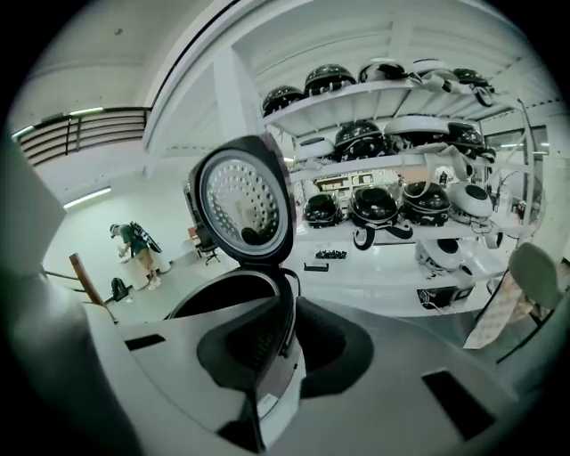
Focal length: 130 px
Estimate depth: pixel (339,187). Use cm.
569cm.

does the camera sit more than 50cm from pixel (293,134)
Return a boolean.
True

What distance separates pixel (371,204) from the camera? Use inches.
31in.

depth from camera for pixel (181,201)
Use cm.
337cm.

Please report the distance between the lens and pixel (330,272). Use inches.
41in.

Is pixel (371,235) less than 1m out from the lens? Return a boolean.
True

